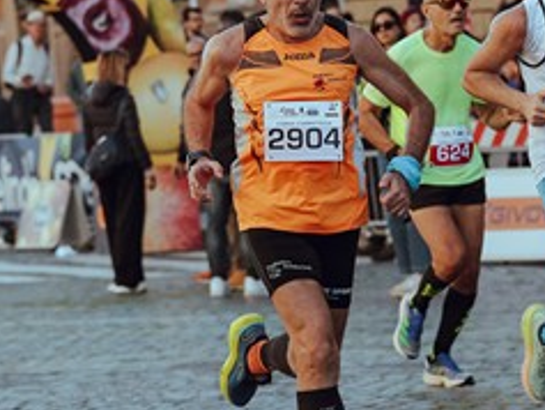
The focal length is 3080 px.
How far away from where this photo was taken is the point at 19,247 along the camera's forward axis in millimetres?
28443

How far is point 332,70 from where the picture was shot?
1000 cm

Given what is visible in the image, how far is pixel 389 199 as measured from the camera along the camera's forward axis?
9.85 m

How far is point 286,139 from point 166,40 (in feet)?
65.2

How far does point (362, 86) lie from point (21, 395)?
3.58 metres

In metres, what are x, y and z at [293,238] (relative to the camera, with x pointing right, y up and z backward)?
(0.07, -0.11, -9.84)

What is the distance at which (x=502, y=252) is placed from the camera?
22.1m

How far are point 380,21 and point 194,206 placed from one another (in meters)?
5.86

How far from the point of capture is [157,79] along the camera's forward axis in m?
27.4

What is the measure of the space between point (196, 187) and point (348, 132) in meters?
0.54

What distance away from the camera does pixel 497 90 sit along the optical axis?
11625 mm

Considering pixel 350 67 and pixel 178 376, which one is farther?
pixel 178 376

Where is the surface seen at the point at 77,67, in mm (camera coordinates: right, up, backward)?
(-1919, 1343, -30243)

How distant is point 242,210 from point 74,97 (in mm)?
20068

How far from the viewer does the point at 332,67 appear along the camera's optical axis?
1001cm

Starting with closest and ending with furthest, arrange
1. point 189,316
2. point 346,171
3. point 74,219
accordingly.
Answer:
point 346,171
point 189,316
point 74,219

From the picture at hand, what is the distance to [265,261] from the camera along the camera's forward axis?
32.3 feet

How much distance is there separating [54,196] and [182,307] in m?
7.74

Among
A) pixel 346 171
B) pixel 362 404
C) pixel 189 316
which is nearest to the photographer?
pixel 346 171

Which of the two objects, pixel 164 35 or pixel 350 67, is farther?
pixel 164 35

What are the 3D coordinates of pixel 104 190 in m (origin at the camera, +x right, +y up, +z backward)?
(-1.21, 0.11, -22.26)

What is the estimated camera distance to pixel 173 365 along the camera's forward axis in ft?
53.0

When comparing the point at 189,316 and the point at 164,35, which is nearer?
the point at 189,316
